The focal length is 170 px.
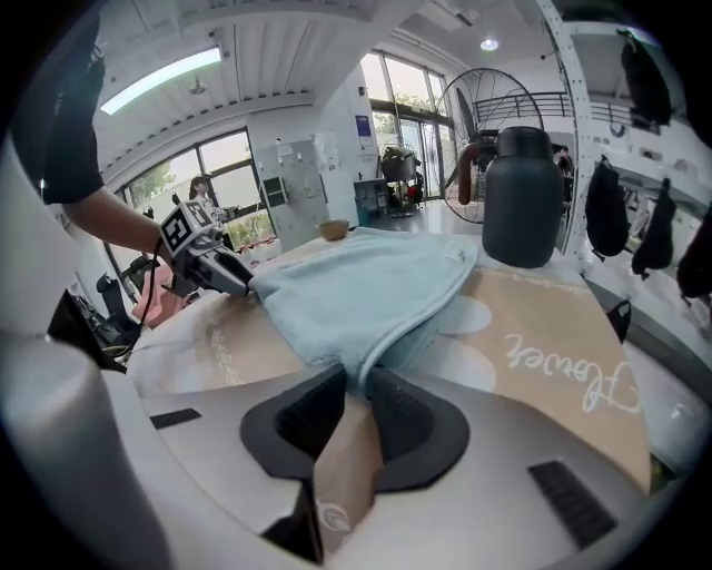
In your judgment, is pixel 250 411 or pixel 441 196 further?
pixel 441 196

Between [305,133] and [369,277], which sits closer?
[369,277]

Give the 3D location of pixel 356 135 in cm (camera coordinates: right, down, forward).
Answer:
(-5.0, -296.6, 274.2)

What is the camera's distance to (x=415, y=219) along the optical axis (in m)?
2.863

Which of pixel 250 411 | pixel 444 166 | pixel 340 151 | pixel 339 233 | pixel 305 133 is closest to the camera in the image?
pixel 250 411

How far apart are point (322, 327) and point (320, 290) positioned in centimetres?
6.7

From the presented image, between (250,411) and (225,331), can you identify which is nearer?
(250,411)

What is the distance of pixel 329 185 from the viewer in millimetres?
2590

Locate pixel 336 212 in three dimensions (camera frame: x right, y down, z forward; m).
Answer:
(-0.393, -1.228, 2.790)

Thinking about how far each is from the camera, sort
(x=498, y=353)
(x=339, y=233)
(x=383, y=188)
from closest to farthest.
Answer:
(x=498, y=353), (x=339, y=233), (x=383, y=188)

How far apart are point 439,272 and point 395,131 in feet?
16.083

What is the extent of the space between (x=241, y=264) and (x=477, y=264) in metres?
0.436

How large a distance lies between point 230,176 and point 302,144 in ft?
4.760

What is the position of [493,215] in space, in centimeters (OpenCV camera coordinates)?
(22.6, -11.3, 22.7)

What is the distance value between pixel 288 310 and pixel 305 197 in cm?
278.1

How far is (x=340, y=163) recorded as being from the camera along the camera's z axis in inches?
103.56

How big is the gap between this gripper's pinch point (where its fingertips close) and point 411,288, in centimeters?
11.4

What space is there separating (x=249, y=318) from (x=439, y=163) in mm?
6125

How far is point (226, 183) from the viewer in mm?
2293

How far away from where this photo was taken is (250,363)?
0.476 feet

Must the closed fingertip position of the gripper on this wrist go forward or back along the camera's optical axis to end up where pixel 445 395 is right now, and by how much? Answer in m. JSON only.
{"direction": "back", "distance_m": 0.046}

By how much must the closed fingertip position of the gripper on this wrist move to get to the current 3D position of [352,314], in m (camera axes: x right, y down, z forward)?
(0.000, -0.020, 0.061)

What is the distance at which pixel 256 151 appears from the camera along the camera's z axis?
1.905 m

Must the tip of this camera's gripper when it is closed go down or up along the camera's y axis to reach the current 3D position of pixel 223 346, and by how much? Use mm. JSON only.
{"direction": "down", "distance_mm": 28}

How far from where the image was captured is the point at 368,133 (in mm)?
2844

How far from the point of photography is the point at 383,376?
0.086m

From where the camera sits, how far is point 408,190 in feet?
11.651
